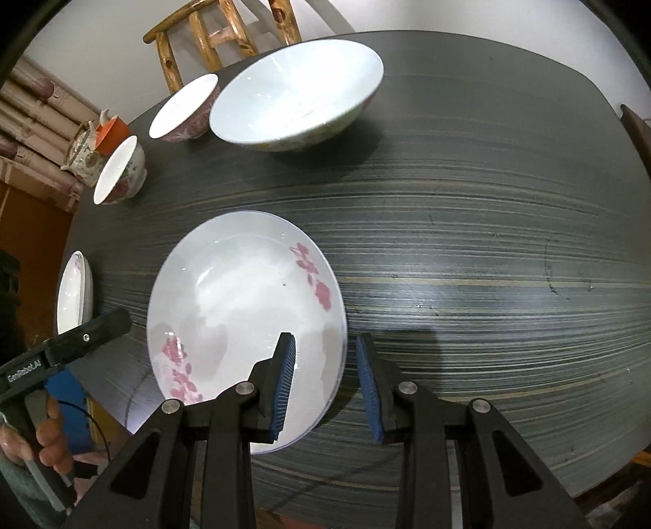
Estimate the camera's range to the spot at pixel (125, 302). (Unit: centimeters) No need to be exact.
It's roughly 23 centimeters from the lens.
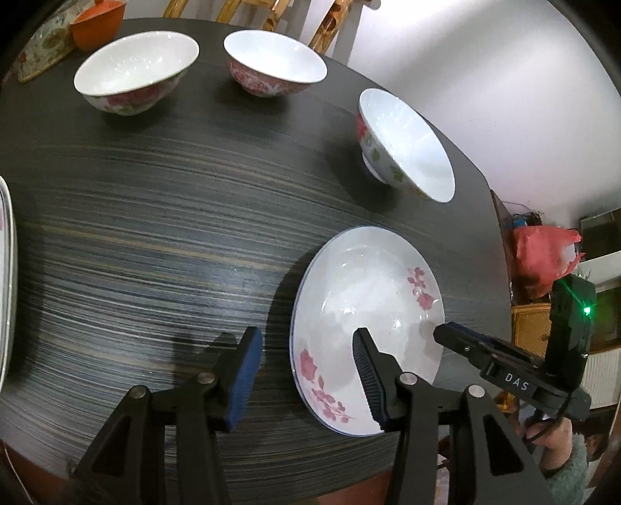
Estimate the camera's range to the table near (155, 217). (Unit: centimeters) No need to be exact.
It's roughly 14 centimeters from the lens.
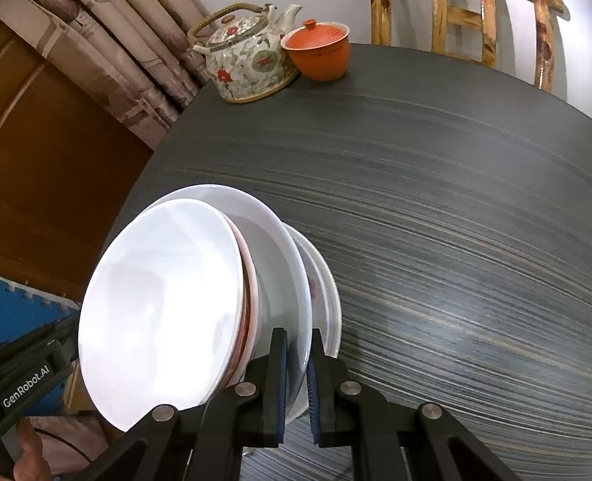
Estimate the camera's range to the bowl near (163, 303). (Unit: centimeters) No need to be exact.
It's roughly 14 centimeters from the lens.
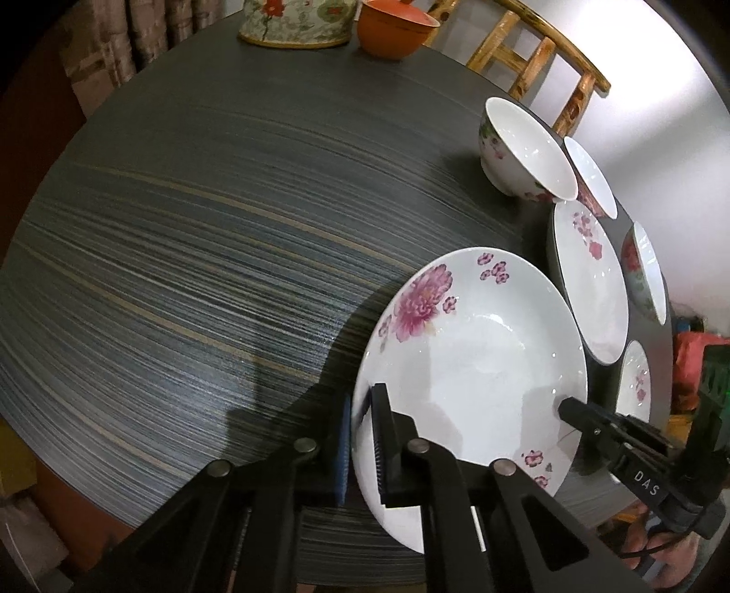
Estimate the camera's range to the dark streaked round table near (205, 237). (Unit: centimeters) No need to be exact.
It's roughly 14 centimeters from the lens.
